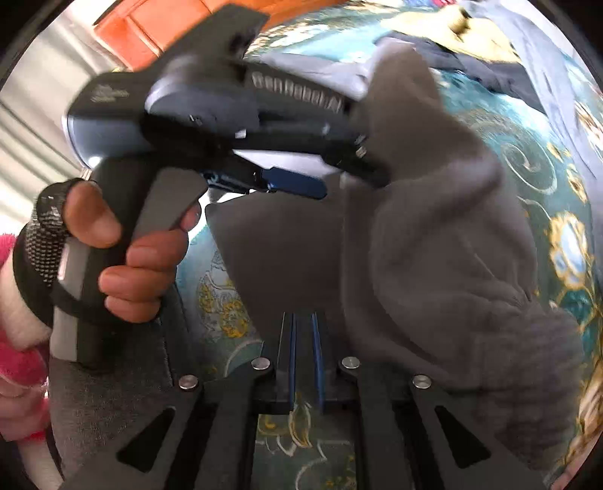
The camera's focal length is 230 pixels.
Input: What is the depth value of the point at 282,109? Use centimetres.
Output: 6.6
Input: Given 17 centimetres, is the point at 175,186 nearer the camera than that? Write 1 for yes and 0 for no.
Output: 1
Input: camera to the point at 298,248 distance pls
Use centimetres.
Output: 20.0
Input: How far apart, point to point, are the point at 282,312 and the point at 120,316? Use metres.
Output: 0.129
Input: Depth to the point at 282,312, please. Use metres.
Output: 0.188
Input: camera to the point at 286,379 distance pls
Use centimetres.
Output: 7.2
